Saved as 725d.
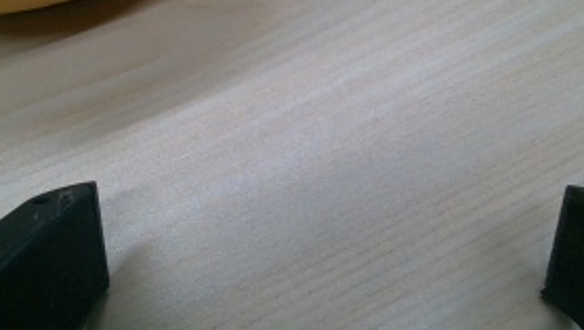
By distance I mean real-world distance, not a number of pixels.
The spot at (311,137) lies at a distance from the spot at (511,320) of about 0.061 m.
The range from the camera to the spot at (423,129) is 0.118 m.
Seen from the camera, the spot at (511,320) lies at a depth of 0.097 m.
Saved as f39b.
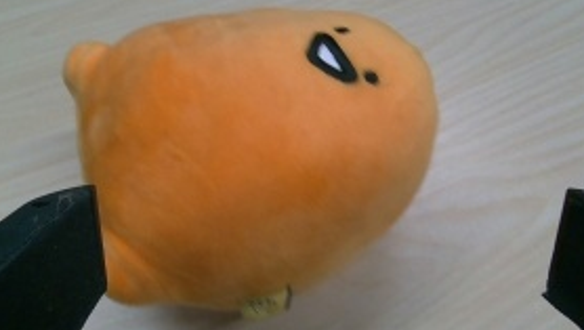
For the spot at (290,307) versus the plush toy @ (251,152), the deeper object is the spot at (290,307).
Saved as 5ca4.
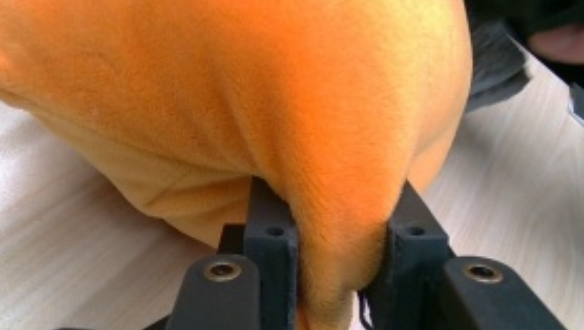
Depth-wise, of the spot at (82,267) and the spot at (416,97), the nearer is the spot at (416,97).
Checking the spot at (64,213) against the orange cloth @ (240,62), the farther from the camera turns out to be the spot at (64,213).
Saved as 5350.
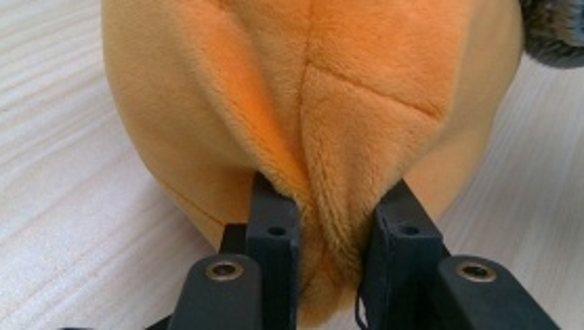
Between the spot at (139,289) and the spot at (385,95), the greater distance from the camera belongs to the spot at (139,289).
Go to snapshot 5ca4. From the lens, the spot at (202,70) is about 0.081 m away.
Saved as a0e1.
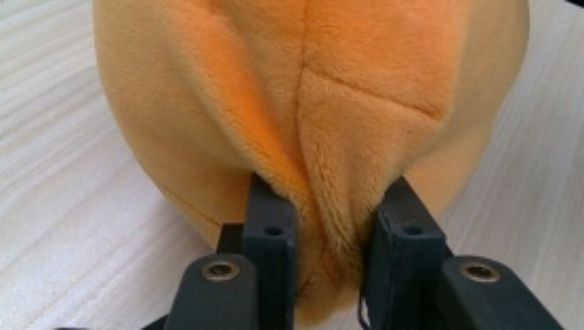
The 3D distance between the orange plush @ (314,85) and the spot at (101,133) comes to 0.132 m.
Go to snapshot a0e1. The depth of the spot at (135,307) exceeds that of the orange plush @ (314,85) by 0.060 m.
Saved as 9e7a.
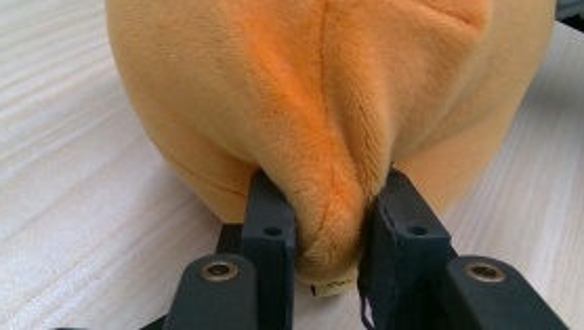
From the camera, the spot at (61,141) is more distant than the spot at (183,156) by 0.059 m.
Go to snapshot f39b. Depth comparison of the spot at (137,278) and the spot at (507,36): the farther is the spot at (507,36).
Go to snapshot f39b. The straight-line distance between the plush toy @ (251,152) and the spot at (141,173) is 0.030 m.
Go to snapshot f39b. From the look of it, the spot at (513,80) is 0.294 m from the camera.
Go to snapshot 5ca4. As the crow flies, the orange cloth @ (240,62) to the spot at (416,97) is 0.030 m.
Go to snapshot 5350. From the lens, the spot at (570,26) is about 0.122 m away.
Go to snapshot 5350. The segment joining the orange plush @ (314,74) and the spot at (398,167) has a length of 0.023 m.
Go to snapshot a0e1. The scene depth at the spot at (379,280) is 0.079 m.
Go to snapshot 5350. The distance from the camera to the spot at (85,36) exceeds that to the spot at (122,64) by 0.119 m.
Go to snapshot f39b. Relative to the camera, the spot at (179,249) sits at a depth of 0.129 m.
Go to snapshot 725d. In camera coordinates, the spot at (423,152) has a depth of 0.115 m.
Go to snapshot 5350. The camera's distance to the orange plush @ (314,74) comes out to 0.076 m.
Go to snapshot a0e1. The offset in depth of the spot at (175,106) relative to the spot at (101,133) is -0.094 m.
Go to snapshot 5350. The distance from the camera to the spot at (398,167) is 0.082 m.
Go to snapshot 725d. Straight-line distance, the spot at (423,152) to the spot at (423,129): 0.007 m.
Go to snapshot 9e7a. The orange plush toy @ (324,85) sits 0.079 m from the camera.
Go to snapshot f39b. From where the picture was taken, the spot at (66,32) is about 0.312 m away.
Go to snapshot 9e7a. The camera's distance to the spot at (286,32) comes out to 0.076 m.
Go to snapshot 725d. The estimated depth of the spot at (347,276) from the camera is 0.101 m.
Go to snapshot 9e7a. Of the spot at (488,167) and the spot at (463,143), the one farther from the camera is the spot at (488,167).
